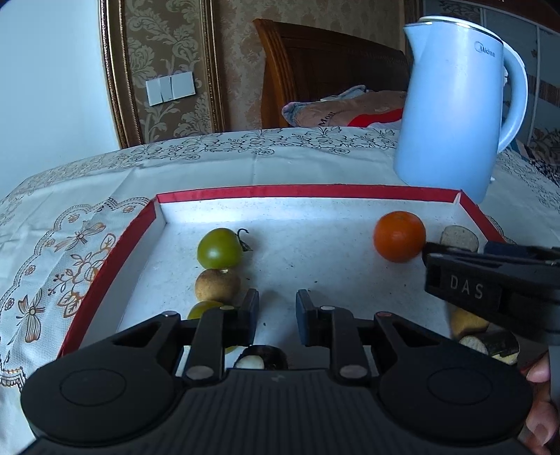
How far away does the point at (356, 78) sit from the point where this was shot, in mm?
Approx. 1334 mm

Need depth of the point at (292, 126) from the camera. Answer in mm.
Approx. 1055 mm

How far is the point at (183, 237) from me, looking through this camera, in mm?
Approx. 238 mm

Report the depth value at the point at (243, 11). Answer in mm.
Approx. 808 mm

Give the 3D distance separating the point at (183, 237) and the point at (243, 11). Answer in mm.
Approx. 1106 mm

